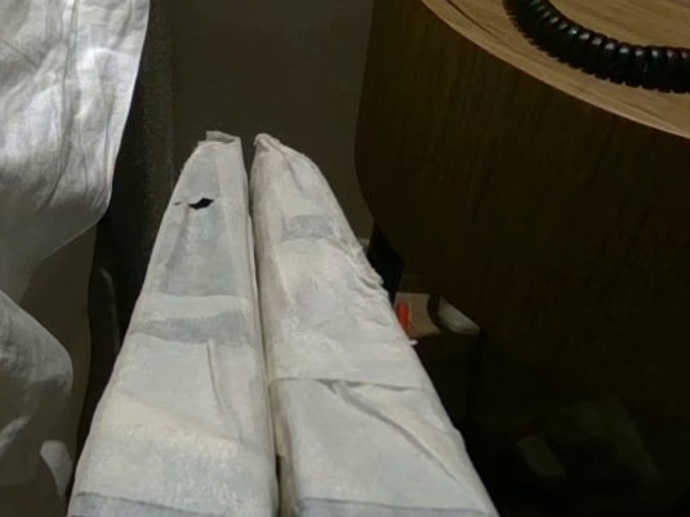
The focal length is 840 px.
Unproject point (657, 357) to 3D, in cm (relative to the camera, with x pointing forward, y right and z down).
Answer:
(43.9, 14.3, 4.6)

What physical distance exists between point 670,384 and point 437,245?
12.9 cm

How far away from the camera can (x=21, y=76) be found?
0.347m

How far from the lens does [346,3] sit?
80.9 centimetres

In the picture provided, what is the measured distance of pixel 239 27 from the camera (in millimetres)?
810

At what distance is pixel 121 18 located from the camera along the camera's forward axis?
1.271 ft

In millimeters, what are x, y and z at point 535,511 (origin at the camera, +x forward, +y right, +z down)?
(913, 183, 251)

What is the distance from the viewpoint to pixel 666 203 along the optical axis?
1.253 ft

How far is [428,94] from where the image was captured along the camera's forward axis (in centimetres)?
44.0

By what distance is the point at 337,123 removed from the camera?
3.018 feet

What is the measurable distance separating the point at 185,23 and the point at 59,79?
0.454 meters

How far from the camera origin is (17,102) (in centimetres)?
33.7

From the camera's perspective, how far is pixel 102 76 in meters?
0.384

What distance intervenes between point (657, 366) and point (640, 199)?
0.320ft

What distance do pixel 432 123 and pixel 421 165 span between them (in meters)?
0.030

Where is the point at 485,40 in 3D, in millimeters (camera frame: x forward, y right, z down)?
(397, 62, -100)
